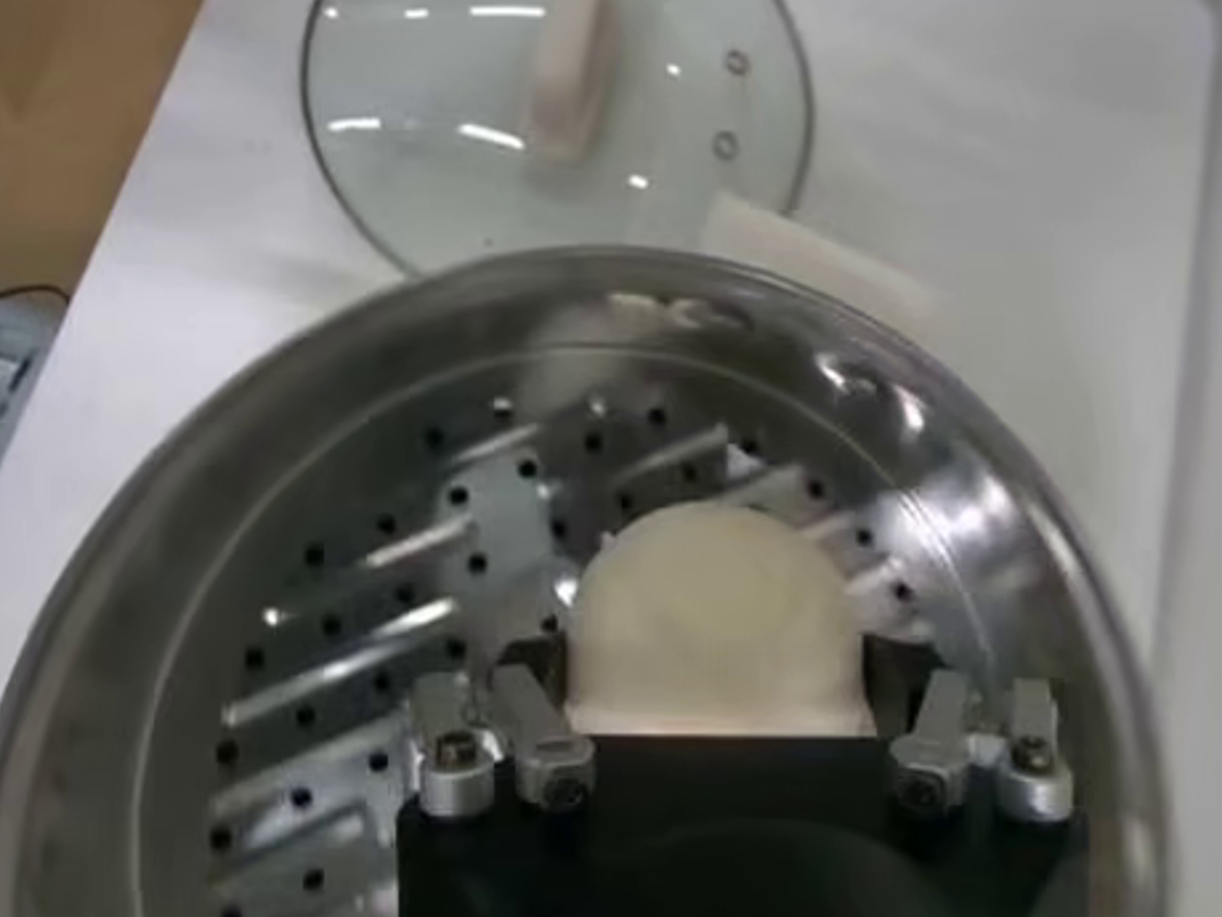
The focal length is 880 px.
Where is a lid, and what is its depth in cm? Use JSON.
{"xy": [548, 97], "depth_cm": 48.1}
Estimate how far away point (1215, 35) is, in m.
0.600
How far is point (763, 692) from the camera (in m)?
0.223
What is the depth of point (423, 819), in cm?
14.4
